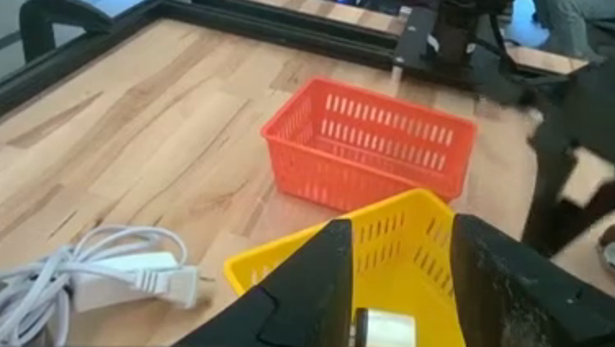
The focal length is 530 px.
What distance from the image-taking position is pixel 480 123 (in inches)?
21.96

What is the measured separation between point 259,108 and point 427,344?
0.968ft

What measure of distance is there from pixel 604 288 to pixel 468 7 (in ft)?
1.08

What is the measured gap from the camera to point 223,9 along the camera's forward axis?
0.69 metres

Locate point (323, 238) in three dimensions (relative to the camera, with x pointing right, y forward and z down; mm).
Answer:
(3, 94, 11)

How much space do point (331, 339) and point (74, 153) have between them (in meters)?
0.42

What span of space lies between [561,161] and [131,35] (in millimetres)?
505

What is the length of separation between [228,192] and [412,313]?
0.17 meters

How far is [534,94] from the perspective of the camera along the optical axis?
330mm

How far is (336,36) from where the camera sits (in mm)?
659

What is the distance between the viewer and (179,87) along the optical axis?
550 mm

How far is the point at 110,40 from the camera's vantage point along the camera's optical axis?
1.954ft

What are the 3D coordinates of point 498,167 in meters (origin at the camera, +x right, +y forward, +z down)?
(0.183, 0.494, -0.005)

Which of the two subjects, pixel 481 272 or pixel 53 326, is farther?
pixel 53 326

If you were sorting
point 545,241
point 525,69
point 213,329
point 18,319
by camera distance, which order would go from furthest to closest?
point 525,69 > point 545,241 > point 18,319 > point 213,329

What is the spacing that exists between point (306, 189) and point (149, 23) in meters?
0.37

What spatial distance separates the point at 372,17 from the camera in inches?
30.06

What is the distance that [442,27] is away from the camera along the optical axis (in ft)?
1.95

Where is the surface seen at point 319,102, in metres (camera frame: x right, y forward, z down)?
(0.012, 0.479, -0.065)

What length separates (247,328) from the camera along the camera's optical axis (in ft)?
0.21

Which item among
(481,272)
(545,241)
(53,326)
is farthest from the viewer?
(545,241)

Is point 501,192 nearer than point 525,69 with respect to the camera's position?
Yes

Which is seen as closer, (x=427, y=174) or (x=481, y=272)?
(x=481, y=272)
